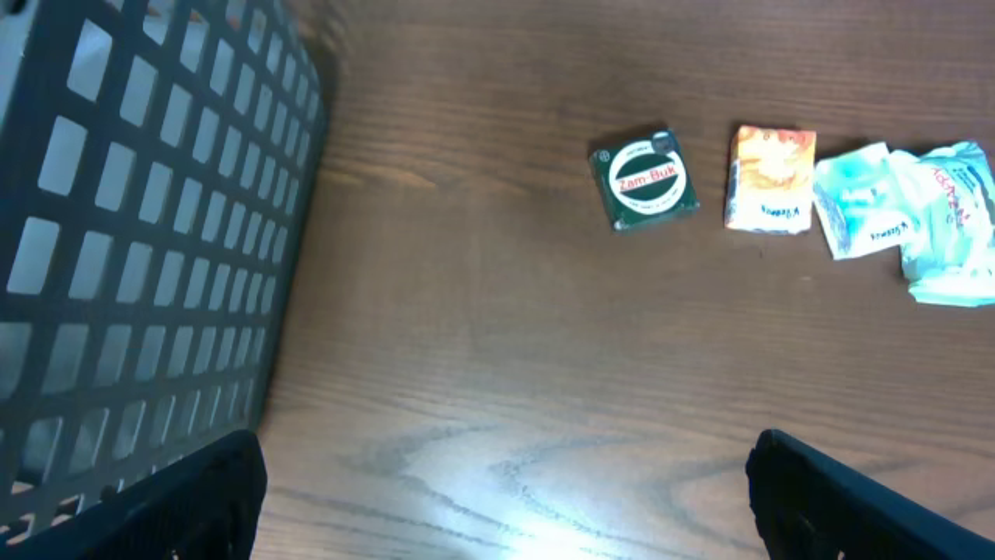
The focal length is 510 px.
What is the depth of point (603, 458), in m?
0.374
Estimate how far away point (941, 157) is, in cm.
35.4
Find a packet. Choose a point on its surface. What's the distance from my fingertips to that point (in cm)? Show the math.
Where the fingertips would meet: at (496, 460), depth ≈ 9.5 cm
Packet: at (768, 204), depth ≈ 36.2 cm
Ahead = object depth - fingertip depth = 36.2 - 9.5 = 26.7 cm
Right of the fingertips ≈ 19.4 cm
Down from the fingertips ≈ -8.9 cm
Total distance = √(ahead² + right² + down²) = √(26.7² + 19.4² + (-8.9)²) = 34.2 cm
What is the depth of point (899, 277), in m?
0.376
